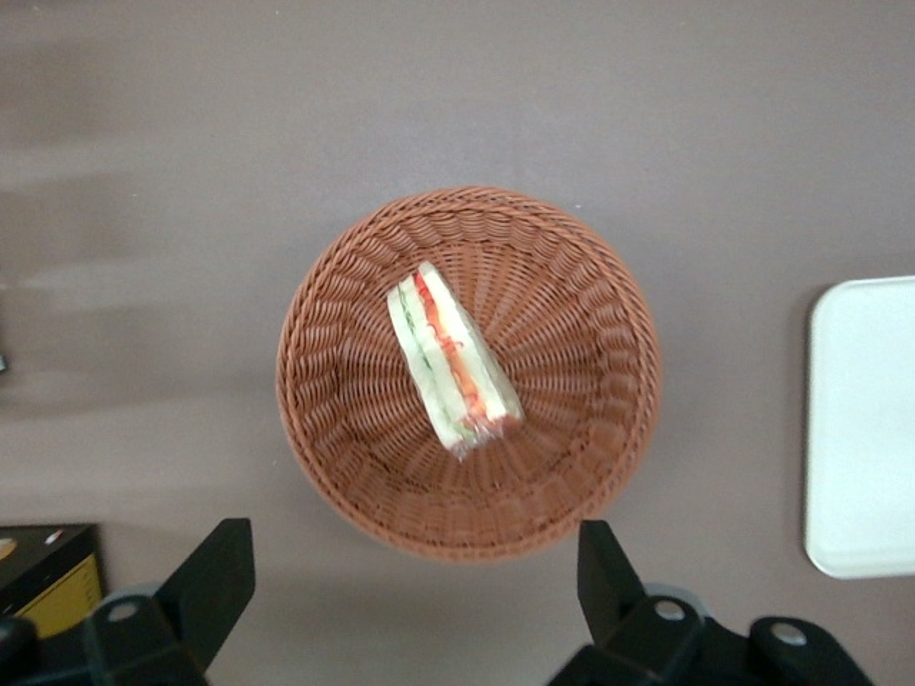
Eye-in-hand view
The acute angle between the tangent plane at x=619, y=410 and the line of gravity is 29°.
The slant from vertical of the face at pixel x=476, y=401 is 57°.
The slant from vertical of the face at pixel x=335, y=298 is 27°.
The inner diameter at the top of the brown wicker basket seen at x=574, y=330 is 11 inches.
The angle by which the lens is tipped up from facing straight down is 9°.
